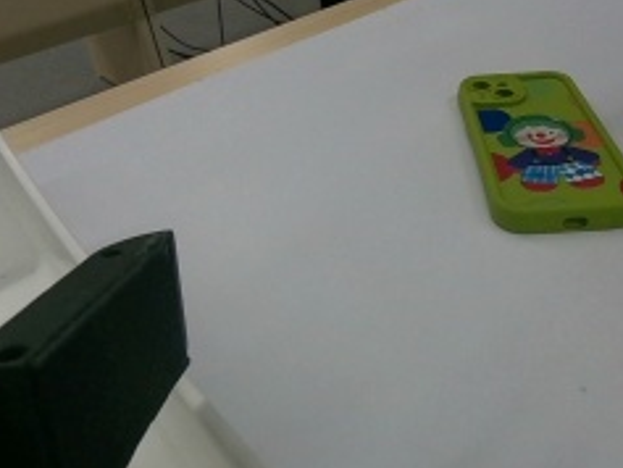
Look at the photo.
* **the spot at (314, 122) observed depth:** 38.0 centimetres
* **est. distance the spot at (314, 122) to the spot at (30, 6):** 142.8 centimetres
* **depth of the spot at (27, 245):** 29.3 centimetres
* **further back: the spot at (185, 130) or the spot at (30, 6):** The spot at (30, 6)
* **the spot at (80, 24) depth from viewpoint:** 160.1 centimetres
* **3D dist the spot at (27, 245) to the spot at (387, 69):** 27.0 centimetres
